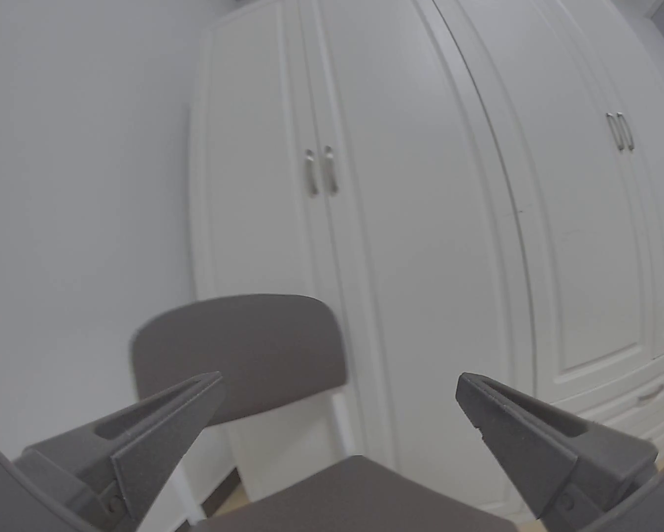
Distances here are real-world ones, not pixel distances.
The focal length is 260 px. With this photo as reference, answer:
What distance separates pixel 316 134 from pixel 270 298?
0.389 metres

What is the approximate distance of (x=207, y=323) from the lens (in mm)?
391

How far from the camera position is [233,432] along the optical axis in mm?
623

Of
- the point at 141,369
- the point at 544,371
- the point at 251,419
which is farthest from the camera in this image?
the point at 251,419

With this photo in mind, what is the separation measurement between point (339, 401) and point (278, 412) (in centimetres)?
18.6

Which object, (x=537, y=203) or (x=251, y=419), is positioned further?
(x=251, y=419)

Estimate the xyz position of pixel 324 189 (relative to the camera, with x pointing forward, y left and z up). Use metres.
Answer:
(0.555, 0.018, 0.171)

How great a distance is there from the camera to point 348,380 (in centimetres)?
51.2

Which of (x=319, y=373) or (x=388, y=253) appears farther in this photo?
(x=388, y=253)

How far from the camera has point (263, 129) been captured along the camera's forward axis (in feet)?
1.951

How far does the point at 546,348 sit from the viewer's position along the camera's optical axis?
436 millimetres

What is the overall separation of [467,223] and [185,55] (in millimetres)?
1336

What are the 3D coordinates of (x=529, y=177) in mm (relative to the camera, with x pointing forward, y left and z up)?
(443, -429, 188)

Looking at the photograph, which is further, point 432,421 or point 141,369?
point 432,421

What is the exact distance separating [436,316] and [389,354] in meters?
0.128

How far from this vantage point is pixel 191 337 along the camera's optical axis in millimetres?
369

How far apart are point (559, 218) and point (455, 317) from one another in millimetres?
322

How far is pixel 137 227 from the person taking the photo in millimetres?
668

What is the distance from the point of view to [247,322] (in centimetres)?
42.6

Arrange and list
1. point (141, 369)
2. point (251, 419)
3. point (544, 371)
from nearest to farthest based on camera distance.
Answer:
point (141, 369) → point (544, 371) → point (251, 419)

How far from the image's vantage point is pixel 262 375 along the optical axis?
41.2 centimetres

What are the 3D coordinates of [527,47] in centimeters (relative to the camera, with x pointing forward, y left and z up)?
(41.9, -51.7, 57.5)

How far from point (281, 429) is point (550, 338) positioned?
67.1cm
